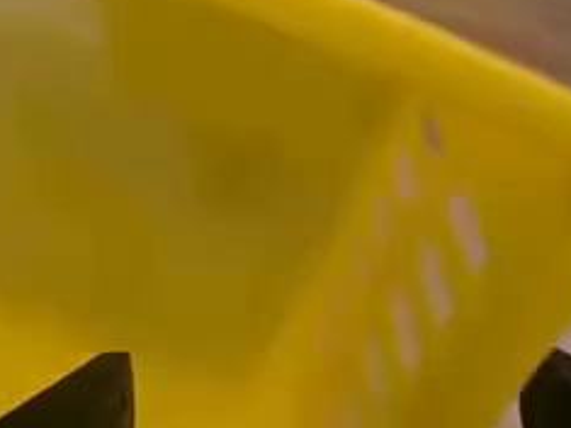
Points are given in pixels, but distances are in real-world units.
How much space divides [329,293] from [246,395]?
0.028 metres

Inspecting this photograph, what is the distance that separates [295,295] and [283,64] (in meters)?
0.040

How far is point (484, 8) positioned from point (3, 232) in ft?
0.289

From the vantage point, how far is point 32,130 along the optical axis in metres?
0.131

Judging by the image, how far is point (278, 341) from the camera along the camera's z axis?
0.466 ft

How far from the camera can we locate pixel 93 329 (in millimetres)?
144

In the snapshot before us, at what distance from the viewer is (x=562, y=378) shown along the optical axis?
9.6 cm

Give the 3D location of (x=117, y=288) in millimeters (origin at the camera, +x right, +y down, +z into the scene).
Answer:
(-30, 13, 141)

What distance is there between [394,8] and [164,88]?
38 millimetres

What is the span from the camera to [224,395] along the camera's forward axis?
14.8 centimetres

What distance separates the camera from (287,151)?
0.424ft

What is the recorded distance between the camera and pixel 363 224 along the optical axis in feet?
0.428

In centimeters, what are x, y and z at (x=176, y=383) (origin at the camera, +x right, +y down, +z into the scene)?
(-2.1, 3.2, 14.7)

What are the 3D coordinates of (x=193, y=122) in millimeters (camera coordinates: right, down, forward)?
(-15, -15, 129)

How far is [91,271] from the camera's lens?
14.0cm

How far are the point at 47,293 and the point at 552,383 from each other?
0.088 meters

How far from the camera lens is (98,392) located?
88 millimetres

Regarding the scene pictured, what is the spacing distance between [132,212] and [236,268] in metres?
0.020
